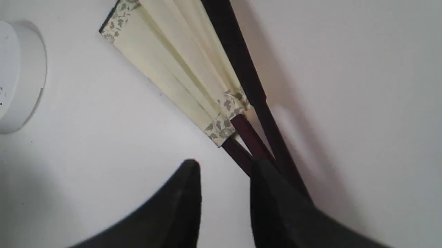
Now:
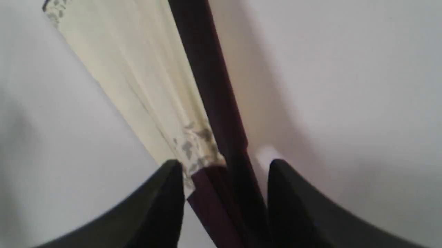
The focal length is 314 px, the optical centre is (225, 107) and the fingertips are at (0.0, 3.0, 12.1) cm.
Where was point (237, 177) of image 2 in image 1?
[263, 119]
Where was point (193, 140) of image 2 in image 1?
[230, 99]
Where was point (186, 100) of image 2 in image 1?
[225, 75]
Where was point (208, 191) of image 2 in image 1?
[243, 128]
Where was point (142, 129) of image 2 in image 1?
[186, 105]
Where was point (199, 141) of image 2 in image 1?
[235, 99]
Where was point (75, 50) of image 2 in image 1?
[130, 58]
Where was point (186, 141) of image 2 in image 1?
[226, 100]
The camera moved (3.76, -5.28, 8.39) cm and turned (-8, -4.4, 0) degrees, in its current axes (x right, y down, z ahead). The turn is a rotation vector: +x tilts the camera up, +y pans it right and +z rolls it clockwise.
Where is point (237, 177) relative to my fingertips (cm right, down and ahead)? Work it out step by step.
In image 1: (263, 119)
Lens distortion: small
Corrected for the turn = (263, 119) rotated by (8, 4.4, 0) degrees = (288, 75)
Parallax in y = 75 - 177 = -102 px
Pixels from centre = 75 - 107 = -32 px
Depth = (focal length * move down - pixels from centre * move ahead) / parallax = (314 * (-5.28) - (-32) * 8.39) / (-102) = (-1657.92 - (-268.48)) / (-102) = -1389.44 / (-102) = 13.6 cm
Right of the camera = (x - centre x) * depth / focal length = (237 - 225) * 13.6 / 314 = 0.5 cm
Down from the camera = (y - centre y) * depth / focal length = (177 - 107) * 13.6 / 314 = 3.0 cm
From the fingertips = (right, down, depth) - fingertips = (0.5, 3.0, 13.6) - (0.0, 3.0, 12.1) = (0.5, 0.0, 1.5) cm
Between the fingers? maybe
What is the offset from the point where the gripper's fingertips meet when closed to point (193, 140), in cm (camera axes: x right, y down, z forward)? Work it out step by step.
In image 1: (230, 99)
Lens distortion: small
Corrected for the turn = (230, 99) rotated by (8, 4.4, 0) degrees = (254, 55)
Parallax in y = 55 - 140 = -85 px
Pixels from centre = 55 - 107 = -52 px
Depth = (focal length * move down - pixels from centre * move ahead) / parallax = (314 * (-5.28) - (-52) * 8.39) / (-85) = (-1657.92 - (-436.28)) / (-85) = -1221.64 / (-85) = 14.4 cm
Right of the camera = (x - centre x) * depth / focal length = (193 - 225) * 14.4 / 314 = -1.5 cm
Down from the camera = (y - centre y) * depth / focal length = (140 - 107) * 14.4 / 314 = 1.5 cm
From the fingertips = (right, down, depth) - fingertips = (-1.5, 1.5, 14.4) - (0.0, 3.0, 12.1) = (-1.5, -1.5, 2.3) cm
Between the fingers? no
